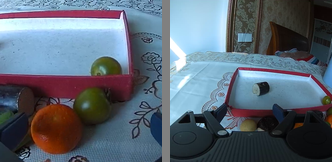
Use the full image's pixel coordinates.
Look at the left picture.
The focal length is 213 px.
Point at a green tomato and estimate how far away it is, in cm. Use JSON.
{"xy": [106, 66], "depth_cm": 22.4}
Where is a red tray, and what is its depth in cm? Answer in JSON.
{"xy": [27, 79], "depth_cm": 21.0}
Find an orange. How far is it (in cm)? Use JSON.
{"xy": [57, 129], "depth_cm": 15.8}
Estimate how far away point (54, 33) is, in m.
0.363
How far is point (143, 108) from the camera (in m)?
0.208
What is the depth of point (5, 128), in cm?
9.8
